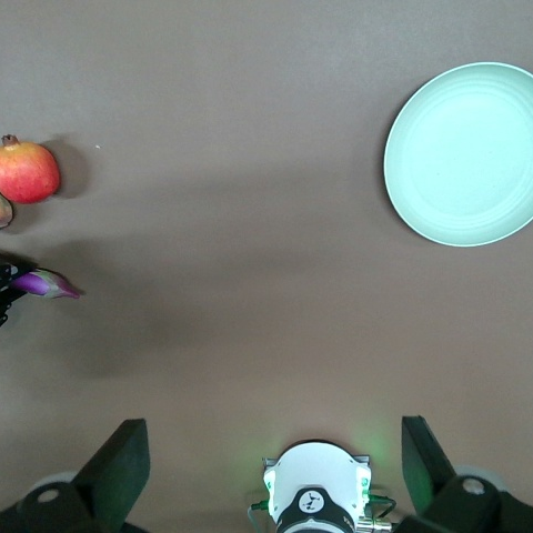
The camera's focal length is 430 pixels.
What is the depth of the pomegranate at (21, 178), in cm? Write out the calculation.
True size: about 8.0 cm
Edges: (13, 201), (34, 143)
Size in the image = sqrt((34 - 13)^2 + (201 - 143)^2) = 62 px
Distance from the camera = focal length * true size / size in the image = 430 * 8.0 / 62 = 55.5 cm
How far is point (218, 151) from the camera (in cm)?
57.0
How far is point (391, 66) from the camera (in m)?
0.521
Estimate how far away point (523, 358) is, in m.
0.654
